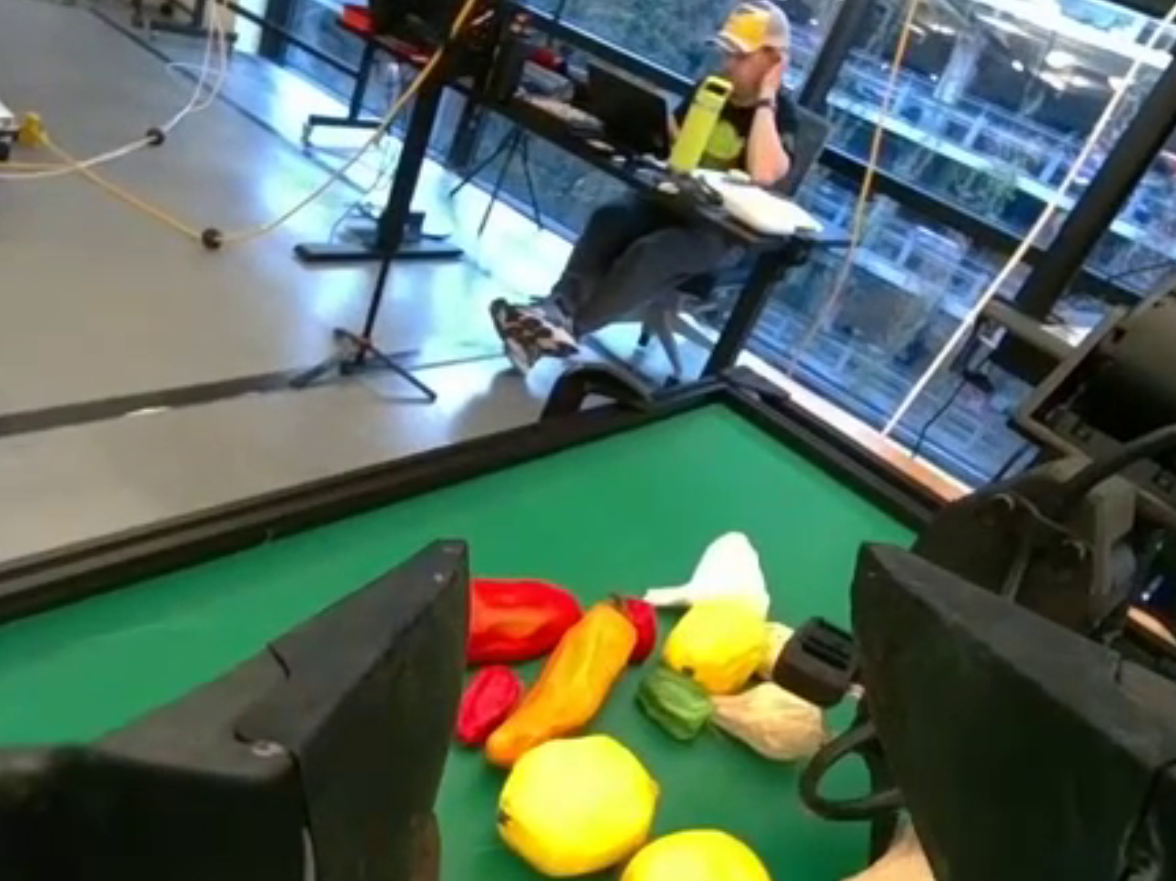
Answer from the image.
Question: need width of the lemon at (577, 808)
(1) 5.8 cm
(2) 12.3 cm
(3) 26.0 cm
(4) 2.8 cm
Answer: (1) 5.8 cm

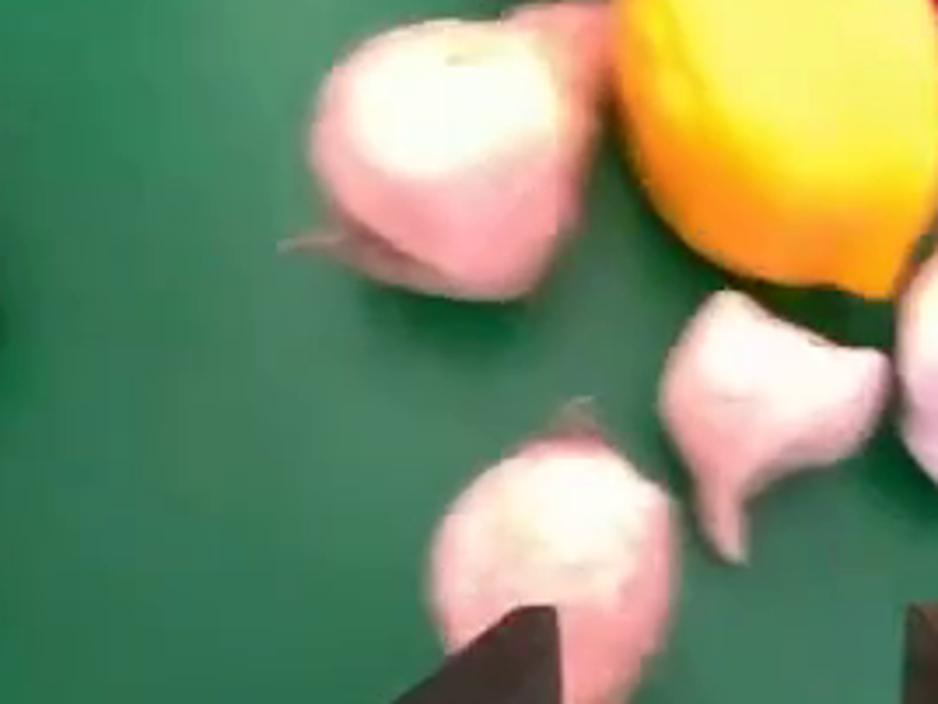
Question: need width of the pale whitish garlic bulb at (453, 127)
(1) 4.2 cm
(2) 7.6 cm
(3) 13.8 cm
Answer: (1) 4.2 cm

